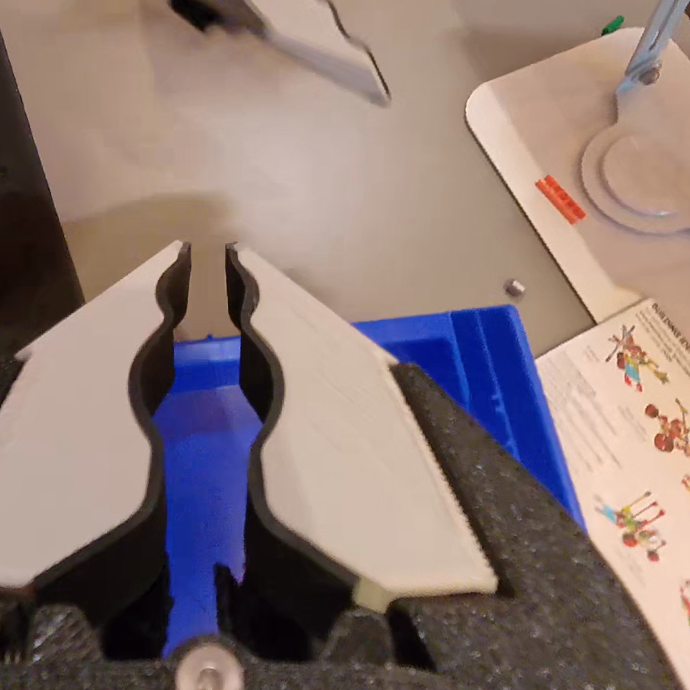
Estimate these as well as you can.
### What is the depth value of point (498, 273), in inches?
16.6 inches

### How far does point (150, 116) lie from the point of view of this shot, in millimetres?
410 millimetres

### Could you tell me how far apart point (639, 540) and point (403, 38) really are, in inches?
14.7 inches

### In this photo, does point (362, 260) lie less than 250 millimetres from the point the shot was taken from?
no

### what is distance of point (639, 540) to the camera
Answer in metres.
0.371 metres

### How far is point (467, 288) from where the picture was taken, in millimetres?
414 millimetres

